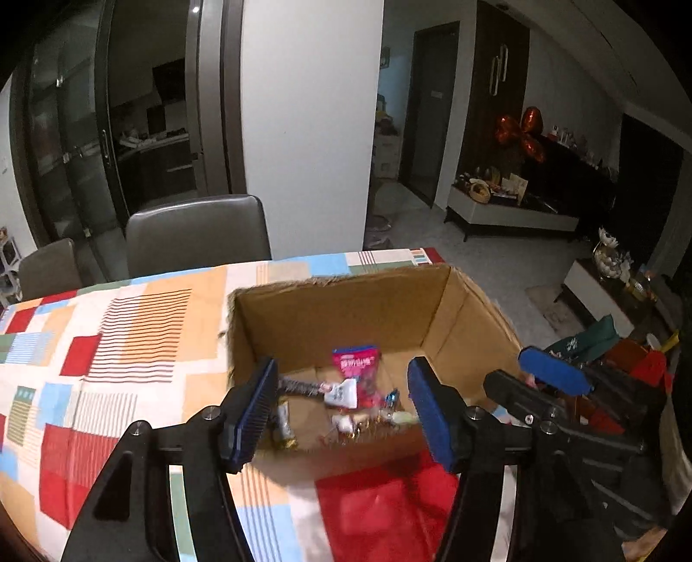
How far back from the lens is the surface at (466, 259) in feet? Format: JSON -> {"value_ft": 6.4}
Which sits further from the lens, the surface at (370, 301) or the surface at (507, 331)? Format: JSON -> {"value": "surface at (370, 301)"}
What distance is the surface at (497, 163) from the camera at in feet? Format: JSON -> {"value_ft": 6.7}
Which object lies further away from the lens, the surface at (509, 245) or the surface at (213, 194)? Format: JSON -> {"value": "surface at (509, 245)"}
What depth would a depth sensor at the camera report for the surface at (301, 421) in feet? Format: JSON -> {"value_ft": 0.9}
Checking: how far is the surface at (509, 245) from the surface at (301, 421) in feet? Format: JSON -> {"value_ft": 8.7}
